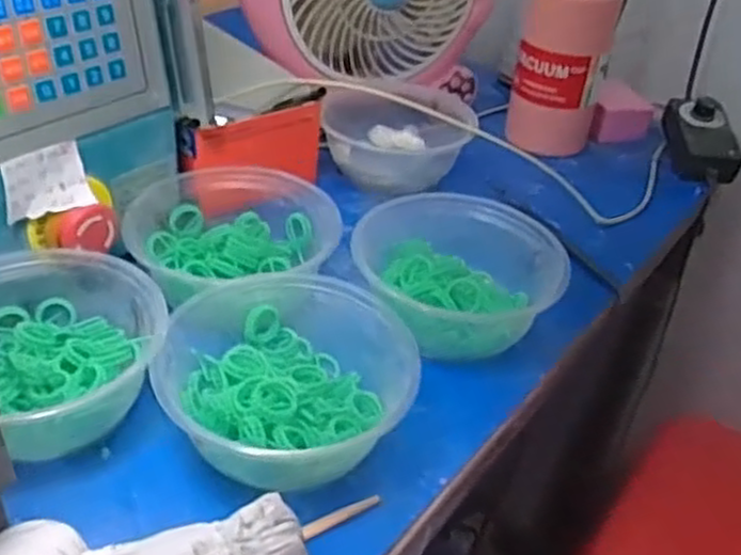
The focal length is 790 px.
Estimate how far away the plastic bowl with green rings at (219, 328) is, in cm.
43.3
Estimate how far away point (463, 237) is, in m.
0.49
